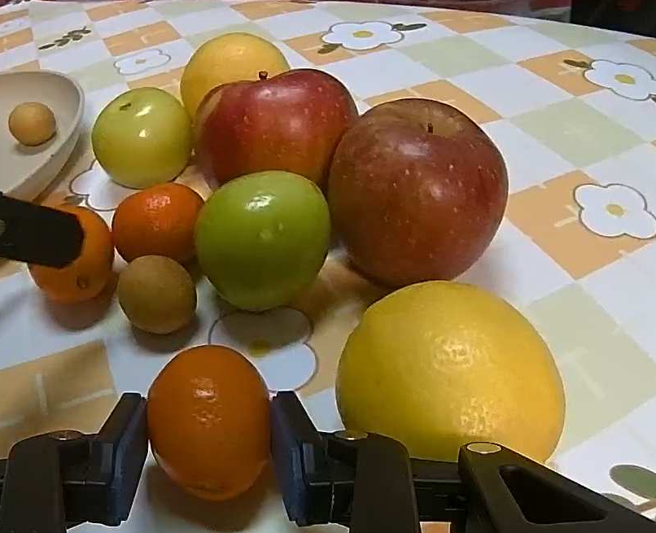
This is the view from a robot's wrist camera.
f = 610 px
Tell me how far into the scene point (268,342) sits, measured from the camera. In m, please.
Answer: 0.205 m.
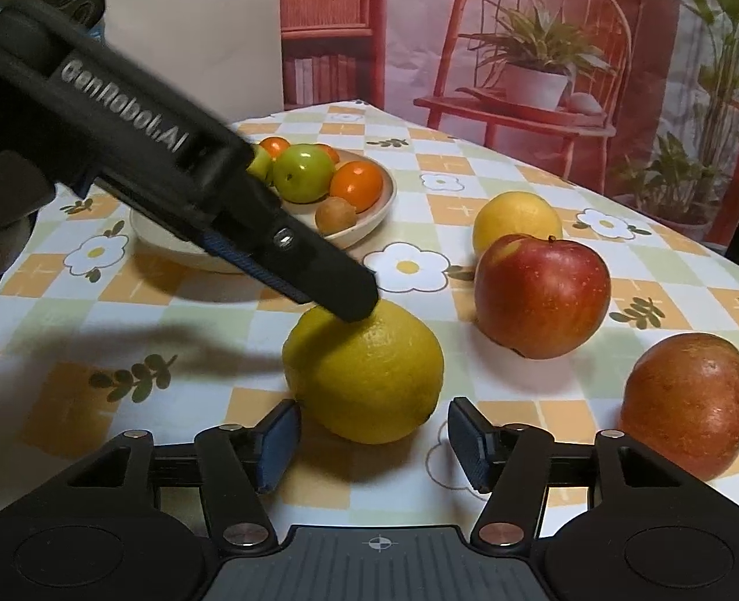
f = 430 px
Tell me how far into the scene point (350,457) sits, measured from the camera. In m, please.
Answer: 0.163 m.
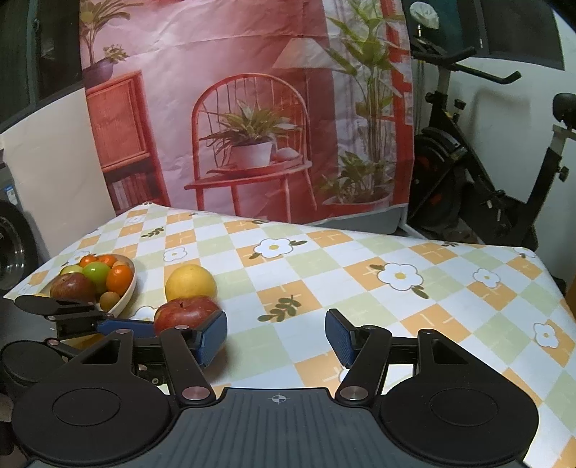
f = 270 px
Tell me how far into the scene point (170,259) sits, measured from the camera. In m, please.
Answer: 0.390 m.
